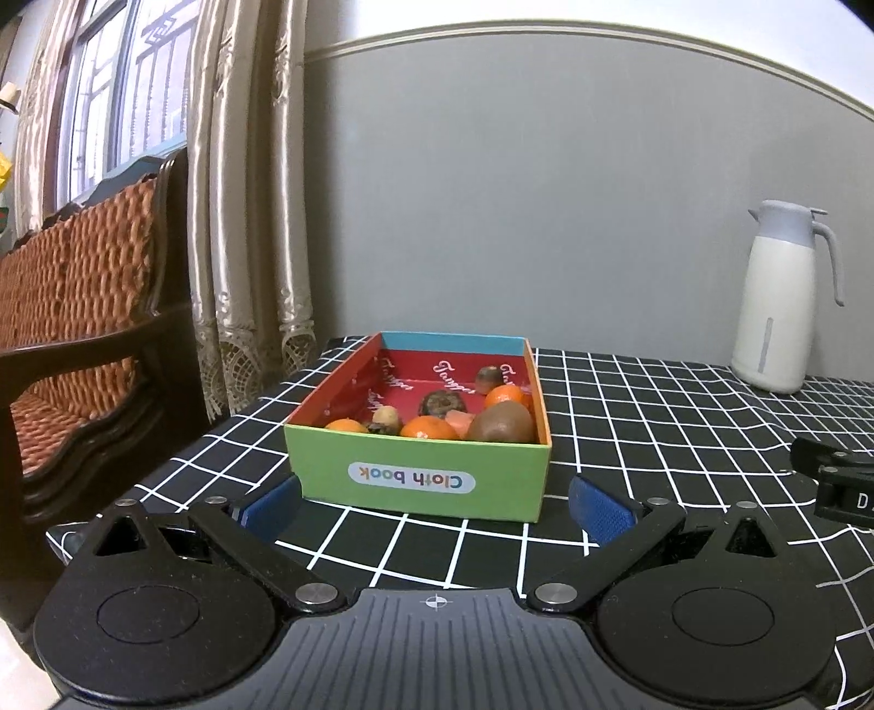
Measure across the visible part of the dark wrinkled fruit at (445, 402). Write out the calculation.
True size ≈ 3.8 cm
Edges: (419, 410), (461, 398)
Apparent size = √((461 - 419)² + (410 - 398)²) = 44 px
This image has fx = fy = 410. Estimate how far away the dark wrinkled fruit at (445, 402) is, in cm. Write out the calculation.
Depth = focal length × true size / apparent size = 410 × 3.8 / 44 = 35.4 cm
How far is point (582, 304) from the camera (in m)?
0.590
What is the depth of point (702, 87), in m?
0.412
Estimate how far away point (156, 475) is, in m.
0.268
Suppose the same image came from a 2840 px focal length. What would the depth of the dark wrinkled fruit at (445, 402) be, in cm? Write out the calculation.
Depth = focal length × true size / apparent size = 2840 × 3.8 / 44 = 245.3 cm
